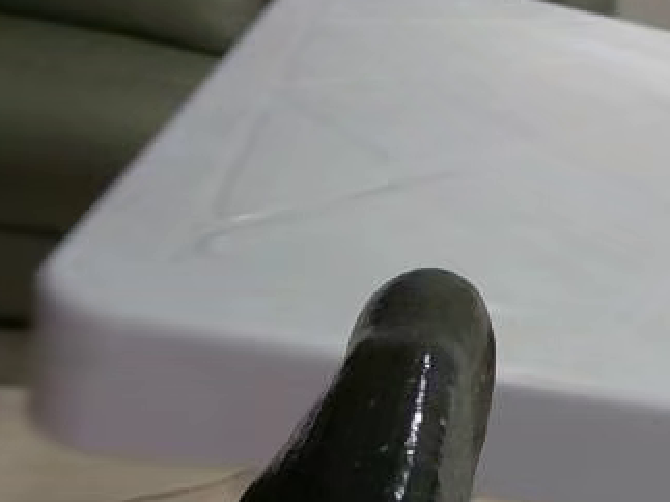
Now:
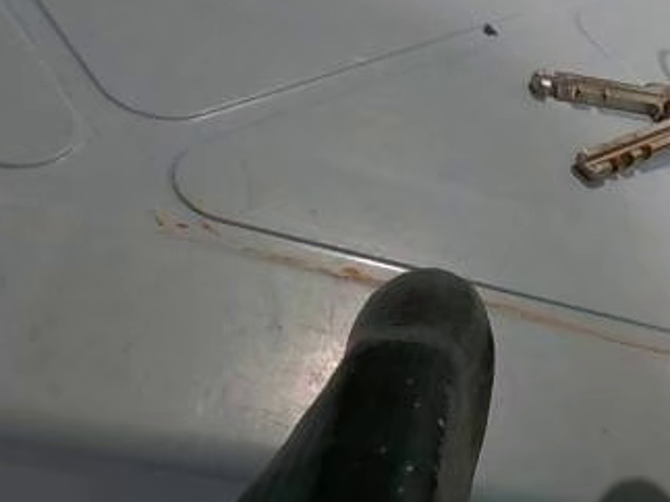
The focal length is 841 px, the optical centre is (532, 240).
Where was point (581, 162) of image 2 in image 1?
out of view
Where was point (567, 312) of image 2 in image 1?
out of view
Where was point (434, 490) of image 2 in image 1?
on the gripper
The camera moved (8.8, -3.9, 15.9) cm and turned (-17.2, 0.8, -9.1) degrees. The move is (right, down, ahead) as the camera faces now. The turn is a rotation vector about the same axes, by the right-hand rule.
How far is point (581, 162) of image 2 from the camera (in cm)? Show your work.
Match in image 1: out of view, so can't triangulate
Estimated depth: about 15.9 cm
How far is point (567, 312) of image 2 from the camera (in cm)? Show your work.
Match in image 1: out of view, so can't triangulate
Estimated depth: about 13.0 cm
